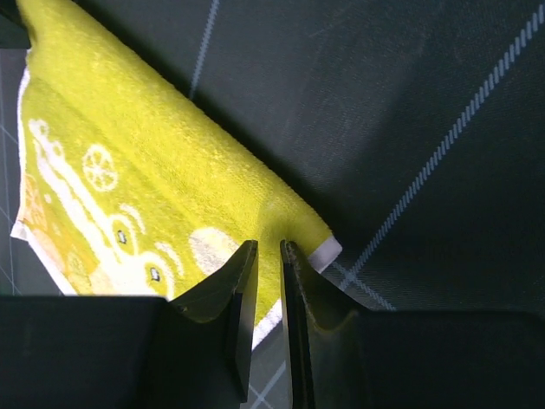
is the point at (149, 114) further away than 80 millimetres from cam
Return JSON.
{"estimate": true}

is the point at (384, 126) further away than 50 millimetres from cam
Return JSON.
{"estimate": true}

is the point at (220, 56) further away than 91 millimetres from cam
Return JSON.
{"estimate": true}

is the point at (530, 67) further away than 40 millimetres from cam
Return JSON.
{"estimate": true}

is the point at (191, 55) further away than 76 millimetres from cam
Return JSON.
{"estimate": true}

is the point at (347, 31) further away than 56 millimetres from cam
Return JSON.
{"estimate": true}

